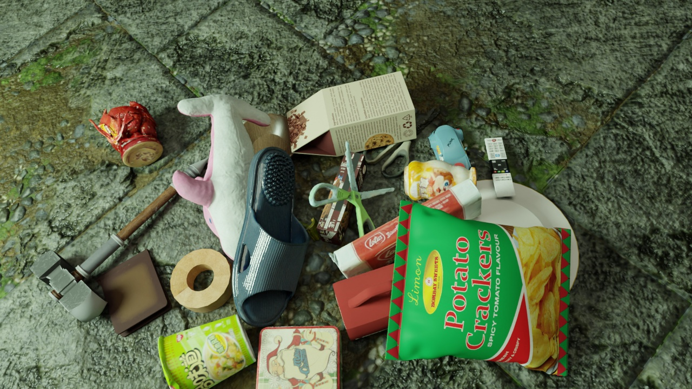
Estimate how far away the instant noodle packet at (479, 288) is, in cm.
64.1
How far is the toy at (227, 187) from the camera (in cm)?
78.3
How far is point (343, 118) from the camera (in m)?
0.799
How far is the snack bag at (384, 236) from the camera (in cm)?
71.4
